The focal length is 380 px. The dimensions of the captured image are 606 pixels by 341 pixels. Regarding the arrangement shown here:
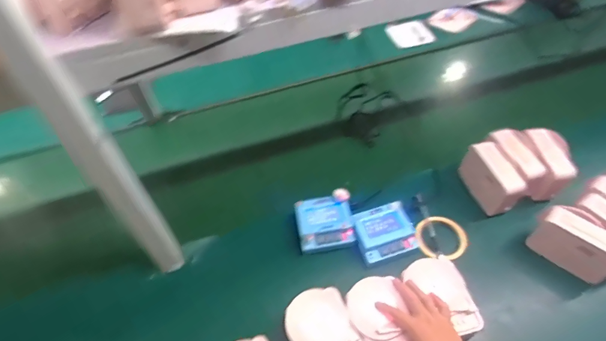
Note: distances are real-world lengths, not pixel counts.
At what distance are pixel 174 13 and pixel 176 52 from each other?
4.5cm

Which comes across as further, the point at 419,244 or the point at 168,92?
the point at 168,92

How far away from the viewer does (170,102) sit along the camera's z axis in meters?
1.011

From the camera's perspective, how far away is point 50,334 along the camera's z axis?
76.9cm

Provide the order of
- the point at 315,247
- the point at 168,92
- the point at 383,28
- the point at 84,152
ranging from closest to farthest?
1. the point at 84,152
2. the point at 315,247
3. the point at 168,92
4. the point at 383,28

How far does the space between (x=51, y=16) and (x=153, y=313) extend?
657 millimetres

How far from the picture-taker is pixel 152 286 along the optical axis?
2.858 feet

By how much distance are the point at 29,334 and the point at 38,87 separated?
59.6 cm

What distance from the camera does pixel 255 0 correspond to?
18.15 inches

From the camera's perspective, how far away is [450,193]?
0.831 meters

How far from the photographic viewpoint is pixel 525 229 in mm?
738

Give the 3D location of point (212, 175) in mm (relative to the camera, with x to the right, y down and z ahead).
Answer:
(-210, 12, 886)

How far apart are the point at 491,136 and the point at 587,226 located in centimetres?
23.8

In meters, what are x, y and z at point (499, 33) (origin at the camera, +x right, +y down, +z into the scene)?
(0.627, -0.435, 1.216)

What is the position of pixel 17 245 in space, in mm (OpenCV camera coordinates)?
(-596, 156, 797)

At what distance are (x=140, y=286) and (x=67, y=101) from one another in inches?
22.15

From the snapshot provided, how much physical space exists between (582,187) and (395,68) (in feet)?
3.897

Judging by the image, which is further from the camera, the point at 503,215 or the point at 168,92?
the point at 168,92

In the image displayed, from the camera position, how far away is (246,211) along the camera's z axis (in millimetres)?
886

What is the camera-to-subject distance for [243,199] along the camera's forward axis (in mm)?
883

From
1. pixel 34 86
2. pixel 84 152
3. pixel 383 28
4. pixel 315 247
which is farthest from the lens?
pixel 383 28

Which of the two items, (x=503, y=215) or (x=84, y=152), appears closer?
(x=84, y=152)

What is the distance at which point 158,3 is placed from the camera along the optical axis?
1.374 ft
